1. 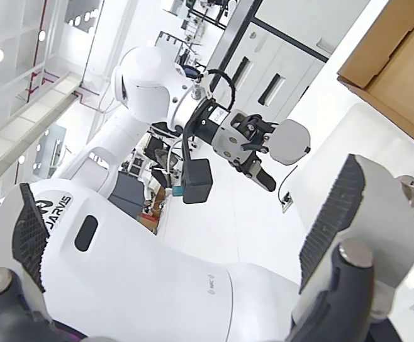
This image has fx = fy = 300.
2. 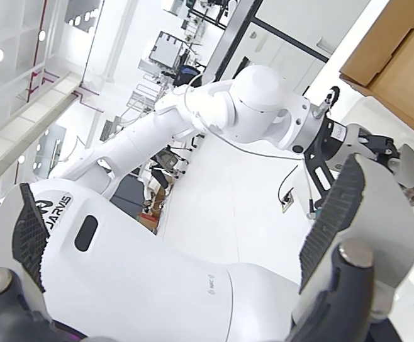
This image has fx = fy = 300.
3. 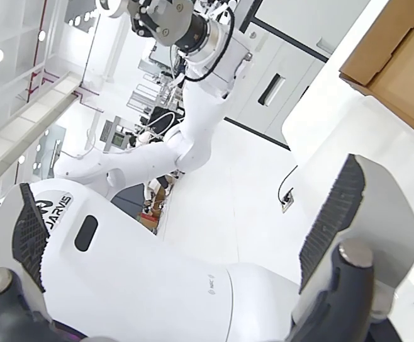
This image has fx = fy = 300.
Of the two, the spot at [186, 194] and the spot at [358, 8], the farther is the spot at [186, 194].
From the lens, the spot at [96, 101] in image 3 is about 22.0 ft away.
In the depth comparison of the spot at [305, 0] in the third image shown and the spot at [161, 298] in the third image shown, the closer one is the spot at [161, 298] in the third image shown.
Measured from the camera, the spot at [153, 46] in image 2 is 18.4 ft away.
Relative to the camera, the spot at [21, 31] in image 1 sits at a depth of 18.6 ft.
